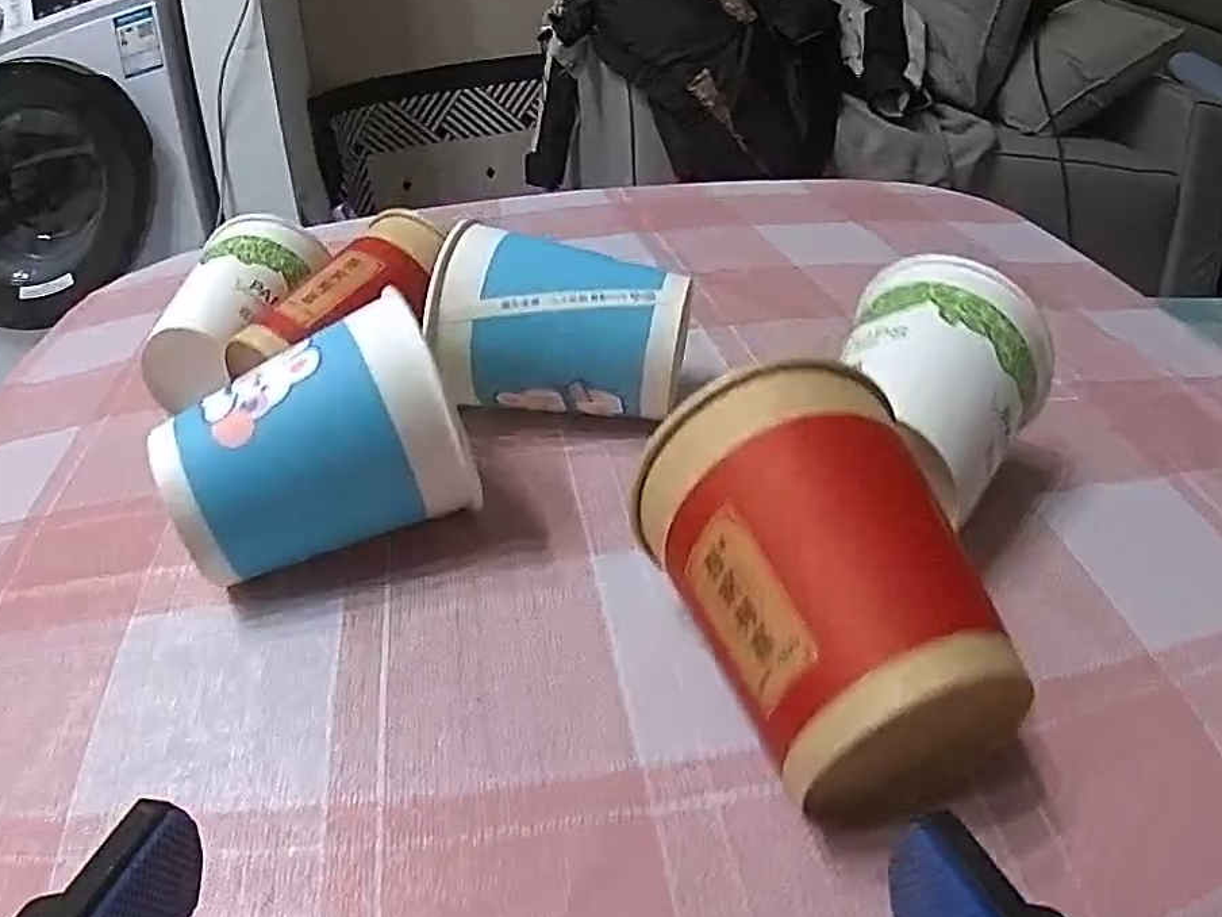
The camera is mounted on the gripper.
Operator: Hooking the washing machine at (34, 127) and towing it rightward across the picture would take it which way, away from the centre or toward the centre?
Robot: toward the centre
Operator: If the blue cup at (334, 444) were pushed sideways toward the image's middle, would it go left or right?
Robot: right
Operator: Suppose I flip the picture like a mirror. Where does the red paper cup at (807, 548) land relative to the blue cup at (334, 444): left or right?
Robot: left
